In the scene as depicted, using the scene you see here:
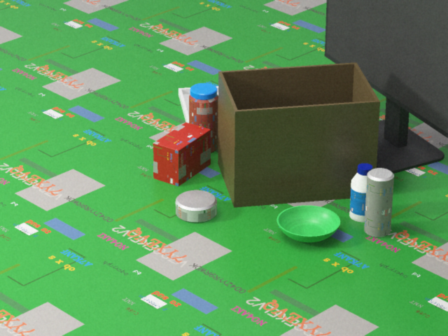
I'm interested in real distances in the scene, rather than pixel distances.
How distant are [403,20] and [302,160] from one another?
382mm

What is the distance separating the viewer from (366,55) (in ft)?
11.827

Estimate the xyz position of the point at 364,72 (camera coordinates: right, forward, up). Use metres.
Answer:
(0.313, 3.628, 0.213)

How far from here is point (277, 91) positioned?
11.416 ft

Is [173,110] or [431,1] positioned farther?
[173,110]

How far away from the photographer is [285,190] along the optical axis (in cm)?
337.0

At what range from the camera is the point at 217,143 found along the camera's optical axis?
3.585 meters

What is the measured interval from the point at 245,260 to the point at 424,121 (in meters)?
0.550

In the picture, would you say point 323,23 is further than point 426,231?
Yes

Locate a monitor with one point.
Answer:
(397, 68)

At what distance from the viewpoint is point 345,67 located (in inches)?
137.06

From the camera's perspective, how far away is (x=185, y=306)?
302.7cm

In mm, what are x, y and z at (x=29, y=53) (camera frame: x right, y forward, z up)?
(-487, 4068, 286)

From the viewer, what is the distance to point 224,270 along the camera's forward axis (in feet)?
10.317

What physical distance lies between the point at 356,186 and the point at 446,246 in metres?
0.217

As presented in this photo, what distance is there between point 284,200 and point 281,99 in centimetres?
24.1

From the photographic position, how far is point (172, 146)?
11.234 ft

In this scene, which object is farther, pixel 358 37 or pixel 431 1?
pixel 358 37
